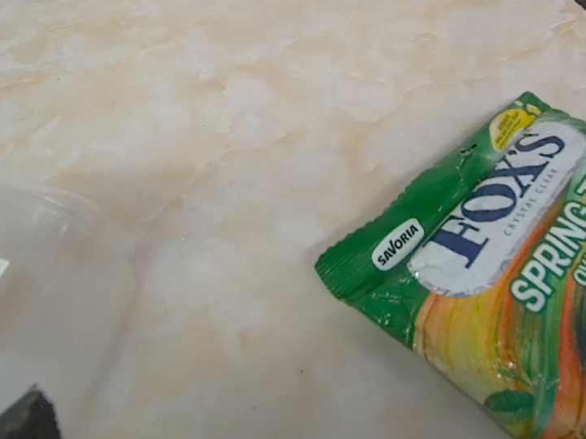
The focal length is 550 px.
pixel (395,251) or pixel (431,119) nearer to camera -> pixel (395,251)
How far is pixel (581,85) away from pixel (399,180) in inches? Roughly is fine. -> 5
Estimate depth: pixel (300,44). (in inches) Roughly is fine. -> 12
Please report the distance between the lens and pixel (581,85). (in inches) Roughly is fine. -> 11
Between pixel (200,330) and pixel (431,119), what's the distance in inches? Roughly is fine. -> 6
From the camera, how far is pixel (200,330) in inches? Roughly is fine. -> 8
